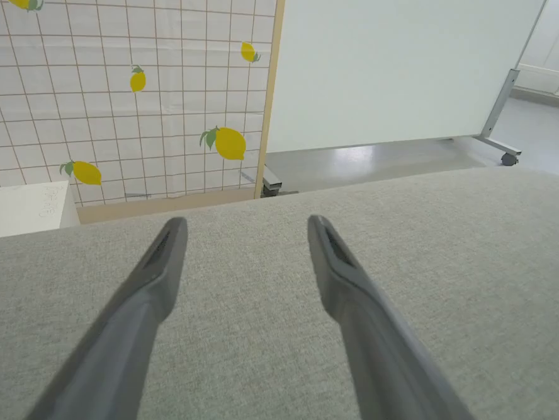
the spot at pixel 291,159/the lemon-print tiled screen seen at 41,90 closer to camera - The lemon-print tiled screen seen at 41,90
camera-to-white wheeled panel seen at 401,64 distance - 109.3 cm
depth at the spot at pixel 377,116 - 117.6 cm
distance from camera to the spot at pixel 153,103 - 62.9 cm
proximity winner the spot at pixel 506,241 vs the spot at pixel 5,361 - The spot at pixel 5,361
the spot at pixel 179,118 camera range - 67.2 cm
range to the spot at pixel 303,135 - 107.5 cm
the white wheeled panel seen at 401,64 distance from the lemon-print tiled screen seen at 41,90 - 106.1 cm
